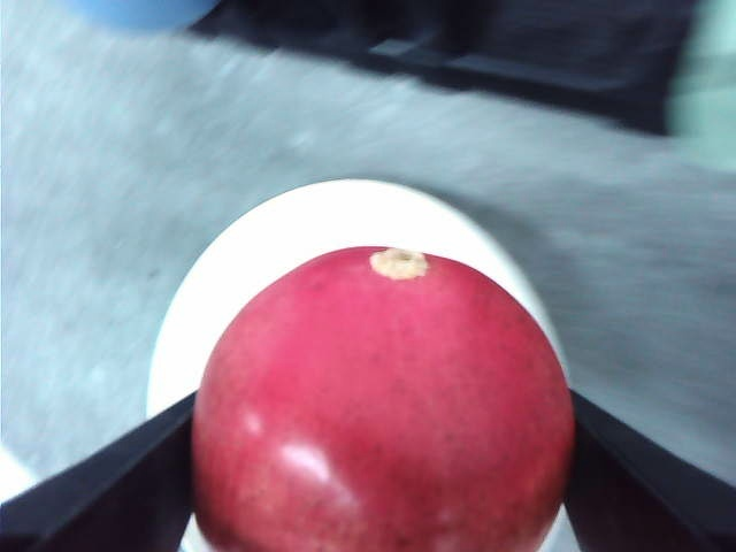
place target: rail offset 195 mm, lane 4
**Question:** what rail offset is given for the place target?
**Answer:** 195 mm

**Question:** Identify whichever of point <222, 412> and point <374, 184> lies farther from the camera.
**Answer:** point <374, 184>

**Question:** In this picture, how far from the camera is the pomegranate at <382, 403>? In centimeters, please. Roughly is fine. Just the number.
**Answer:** 7

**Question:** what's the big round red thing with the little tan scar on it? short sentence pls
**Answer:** It's a pomegranate.

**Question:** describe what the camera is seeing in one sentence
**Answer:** A large red pomegranate sits between dark gripper fingers, in front of a round white plate on a grey surface, with blurry blue, black and pale green objects in the background.

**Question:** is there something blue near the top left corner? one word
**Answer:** Yes

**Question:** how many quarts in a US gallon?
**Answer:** 4 quarts

